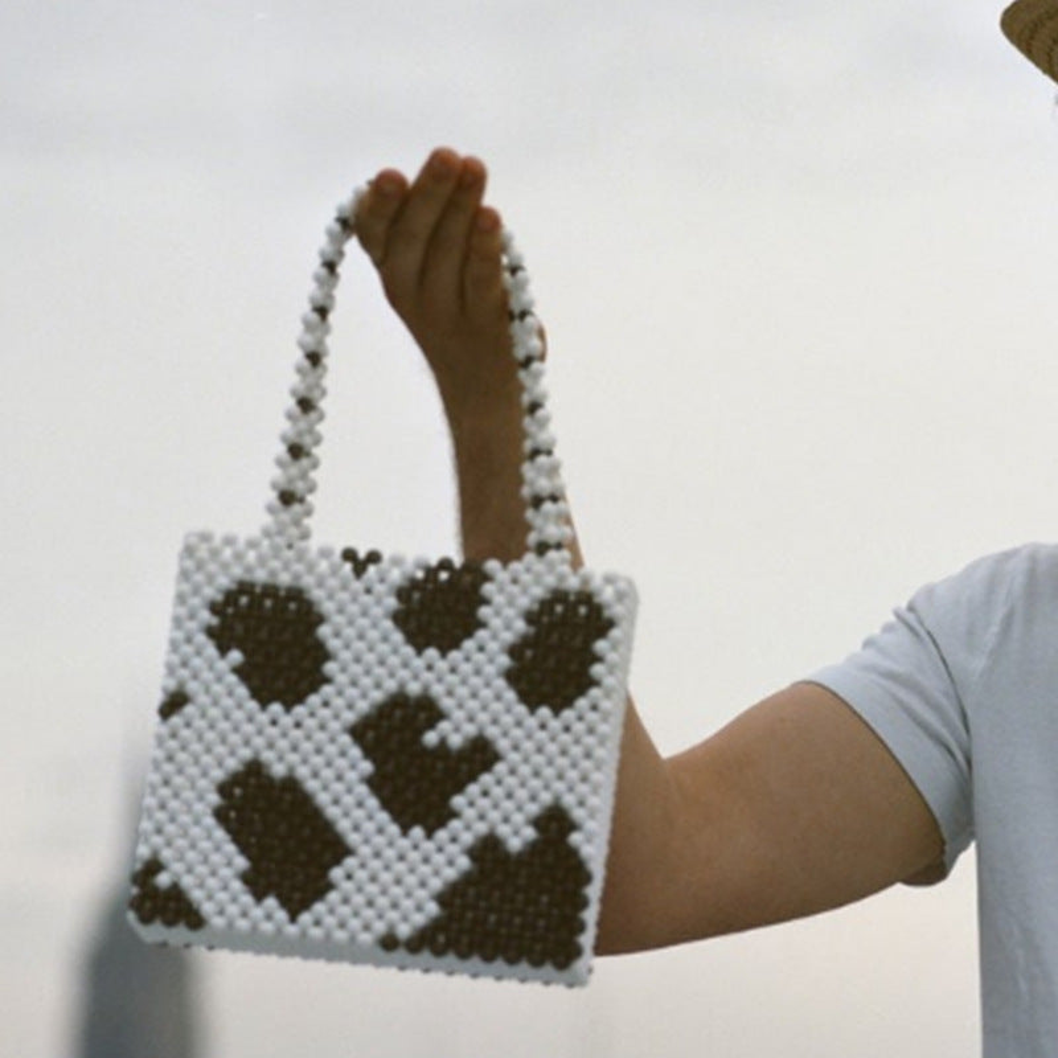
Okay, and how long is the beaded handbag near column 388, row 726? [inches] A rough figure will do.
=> Around 15 in
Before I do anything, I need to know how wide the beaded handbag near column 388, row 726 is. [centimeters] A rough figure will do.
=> Around 24 cm
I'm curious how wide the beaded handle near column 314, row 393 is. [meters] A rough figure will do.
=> Around 0.14 m
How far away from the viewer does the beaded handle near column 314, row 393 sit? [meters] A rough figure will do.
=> Around 2.05 m
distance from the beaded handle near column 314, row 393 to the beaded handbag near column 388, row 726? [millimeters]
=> Around 181 mm
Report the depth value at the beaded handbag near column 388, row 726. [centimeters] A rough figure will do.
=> Around 201 cm
